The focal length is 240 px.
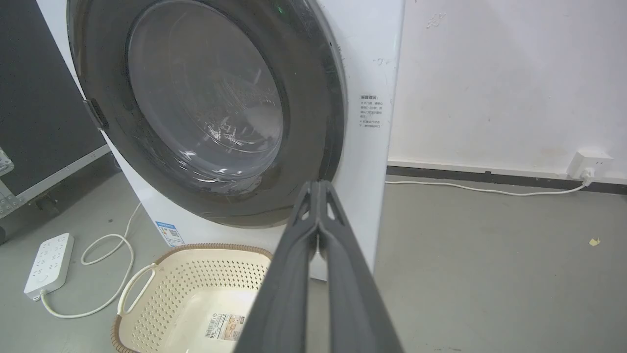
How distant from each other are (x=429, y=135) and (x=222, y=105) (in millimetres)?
729

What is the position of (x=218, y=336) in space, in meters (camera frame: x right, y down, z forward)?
(-0.210, 0.368, 0.536)

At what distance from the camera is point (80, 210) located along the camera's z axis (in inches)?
39.19

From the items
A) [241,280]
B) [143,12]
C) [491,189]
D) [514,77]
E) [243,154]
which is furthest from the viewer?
[491,189]

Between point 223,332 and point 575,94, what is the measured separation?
3.855 ft

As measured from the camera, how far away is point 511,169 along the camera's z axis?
0.834 metres

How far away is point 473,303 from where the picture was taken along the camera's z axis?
21.93 inches

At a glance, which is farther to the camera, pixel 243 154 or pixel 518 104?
pixel 518 104

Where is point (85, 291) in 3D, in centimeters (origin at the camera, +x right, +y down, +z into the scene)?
(-65.3, 34.1, 66.2)

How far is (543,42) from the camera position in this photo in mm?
633

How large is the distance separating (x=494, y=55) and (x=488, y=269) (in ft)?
2.010

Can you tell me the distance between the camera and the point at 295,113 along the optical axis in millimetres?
330

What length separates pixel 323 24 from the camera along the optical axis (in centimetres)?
27.0

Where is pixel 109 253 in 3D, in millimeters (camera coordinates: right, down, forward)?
(-669, 263, 776)

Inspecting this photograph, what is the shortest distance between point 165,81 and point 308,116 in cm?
30.2

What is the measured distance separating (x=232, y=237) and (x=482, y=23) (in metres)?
0.901

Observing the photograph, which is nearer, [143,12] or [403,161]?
[143,12]

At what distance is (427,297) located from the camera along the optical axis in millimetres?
582

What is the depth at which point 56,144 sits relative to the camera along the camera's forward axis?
2.963 ft

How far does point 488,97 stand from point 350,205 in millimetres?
651

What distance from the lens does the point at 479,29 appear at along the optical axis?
66.2 cm

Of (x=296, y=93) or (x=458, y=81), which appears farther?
(x=458, y=81)

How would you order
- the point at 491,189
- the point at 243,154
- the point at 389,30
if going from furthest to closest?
1. the point at 491,189
2. the point at 243,154
3. the point at 389,30
